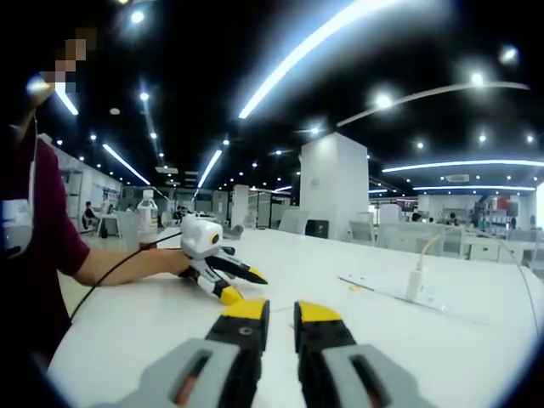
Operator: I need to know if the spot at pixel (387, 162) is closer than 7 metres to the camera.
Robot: Yes
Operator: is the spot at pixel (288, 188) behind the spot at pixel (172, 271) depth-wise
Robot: Yes
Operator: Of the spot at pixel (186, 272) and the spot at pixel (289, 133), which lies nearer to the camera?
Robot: The spot at pixel (186, 272) is closer.
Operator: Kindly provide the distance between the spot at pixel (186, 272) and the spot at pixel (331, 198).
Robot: They're about 2.93 metres apart.
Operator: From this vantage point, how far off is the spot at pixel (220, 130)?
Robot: About 3.20 metres.
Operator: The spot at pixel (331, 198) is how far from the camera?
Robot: It's 3.01 metres away.
